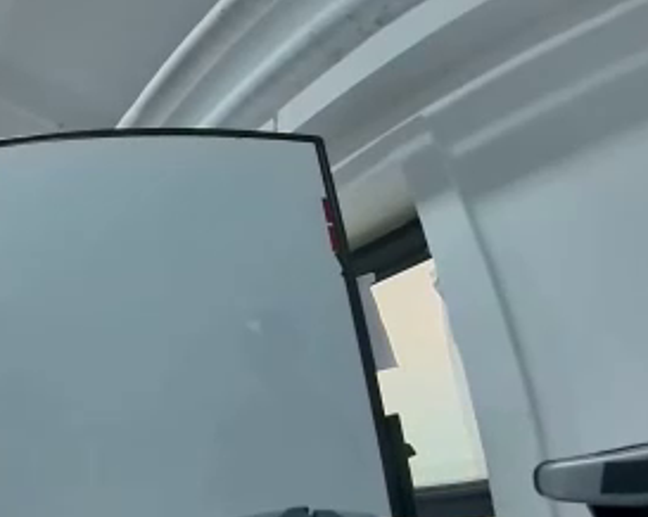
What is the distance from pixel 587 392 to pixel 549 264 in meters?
0.274

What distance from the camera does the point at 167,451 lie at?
39.2cm

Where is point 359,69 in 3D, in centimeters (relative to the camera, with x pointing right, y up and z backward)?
(10.1, 53.9, -99.8)

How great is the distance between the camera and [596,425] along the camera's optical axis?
1.786ft

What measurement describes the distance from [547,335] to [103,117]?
8.721 ft

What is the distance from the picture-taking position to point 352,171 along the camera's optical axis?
1.061 meters

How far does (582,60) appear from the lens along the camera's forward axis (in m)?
0.761

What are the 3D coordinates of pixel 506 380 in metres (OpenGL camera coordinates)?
(0.365, -0.230, -0.638)

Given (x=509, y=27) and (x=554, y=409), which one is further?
(x=509, y=27)

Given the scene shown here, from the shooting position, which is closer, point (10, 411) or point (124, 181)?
point (10, 411)

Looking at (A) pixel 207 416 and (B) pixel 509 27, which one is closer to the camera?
(A) pixel 207 416

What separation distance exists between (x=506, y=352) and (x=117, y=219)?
75.5 centimetres

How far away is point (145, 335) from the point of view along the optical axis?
46.4cm

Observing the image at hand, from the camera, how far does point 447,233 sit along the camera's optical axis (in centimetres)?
82.0

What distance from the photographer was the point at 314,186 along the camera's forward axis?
27.28 inches

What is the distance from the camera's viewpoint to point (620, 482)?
0.472 feet

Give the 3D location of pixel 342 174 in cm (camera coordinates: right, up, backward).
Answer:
(5.6, 25.2, -108.1)

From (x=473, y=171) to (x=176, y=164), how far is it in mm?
680

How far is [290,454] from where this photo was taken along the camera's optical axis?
1.421 ft

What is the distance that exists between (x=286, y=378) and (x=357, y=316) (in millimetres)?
157

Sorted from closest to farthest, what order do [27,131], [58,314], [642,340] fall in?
[58,314], [642,340], [27,131]

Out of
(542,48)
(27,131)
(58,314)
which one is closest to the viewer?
(58,314)

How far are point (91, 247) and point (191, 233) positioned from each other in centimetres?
16.1
